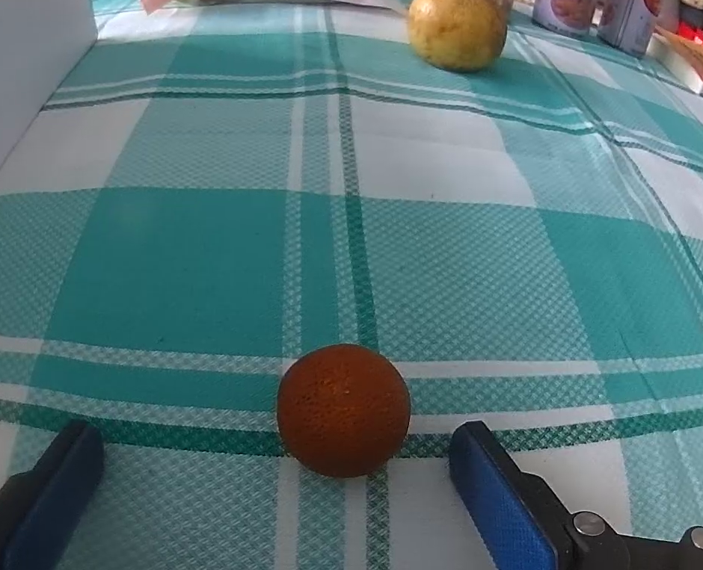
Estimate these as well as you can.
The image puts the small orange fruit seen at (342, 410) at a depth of 9.7 centimetres.
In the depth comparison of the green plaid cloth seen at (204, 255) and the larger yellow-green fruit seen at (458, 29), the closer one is the green plaid cloth.
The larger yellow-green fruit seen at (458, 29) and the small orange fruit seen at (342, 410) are 24.1 centimetres apart.
